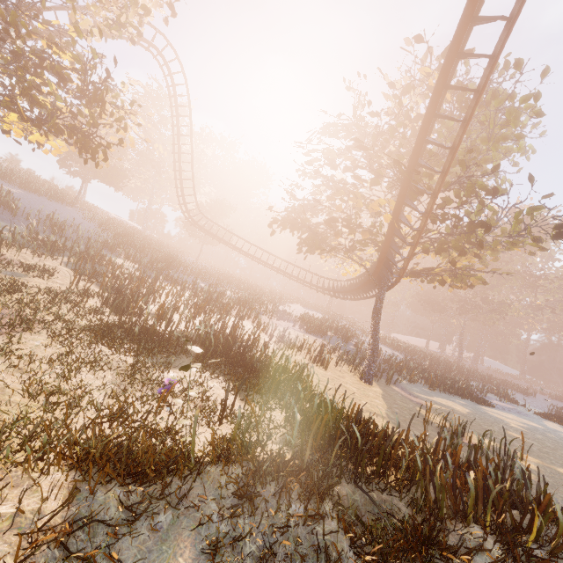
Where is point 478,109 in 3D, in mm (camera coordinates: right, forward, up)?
(11192, 15953, 9746)

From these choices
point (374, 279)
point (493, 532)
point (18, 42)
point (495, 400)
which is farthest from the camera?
point (495, 400)

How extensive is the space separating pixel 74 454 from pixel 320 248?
15.4 metres

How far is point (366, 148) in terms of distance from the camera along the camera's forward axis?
12.0 meters

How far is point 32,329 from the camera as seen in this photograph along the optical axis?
27.3ft

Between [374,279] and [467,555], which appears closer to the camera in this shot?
[467,555]

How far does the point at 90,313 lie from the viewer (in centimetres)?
1096

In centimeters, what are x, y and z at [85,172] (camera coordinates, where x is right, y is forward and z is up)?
(-2942, 4231, 1633)

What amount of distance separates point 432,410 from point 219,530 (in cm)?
1634

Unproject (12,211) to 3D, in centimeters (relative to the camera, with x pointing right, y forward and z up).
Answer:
(-1911, 2002, 497)

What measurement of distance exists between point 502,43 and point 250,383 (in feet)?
45.9

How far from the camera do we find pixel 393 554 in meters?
4.16

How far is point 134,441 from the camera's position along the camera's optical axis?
559 cm

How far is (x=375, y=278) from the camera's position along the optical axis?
794 inches

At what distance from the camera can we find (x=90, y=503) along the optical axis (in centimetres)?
376

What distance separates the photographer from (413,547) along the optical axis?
15.1ft

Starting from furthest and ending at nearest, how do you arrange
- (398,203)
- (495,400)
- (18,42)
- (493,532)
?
(495,400) > (398,203) > (18,42) > (493,532)

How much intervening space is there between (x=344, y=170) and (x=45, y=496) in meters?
16.9

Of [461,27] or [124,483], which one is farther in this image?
[461,27]

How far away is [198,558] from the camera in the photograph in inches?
155

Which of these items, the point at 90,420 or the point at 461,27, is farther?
the point at 461,27

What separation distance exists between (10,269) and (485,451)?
2165 cm

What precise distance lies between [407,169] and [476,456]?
11.0 meters
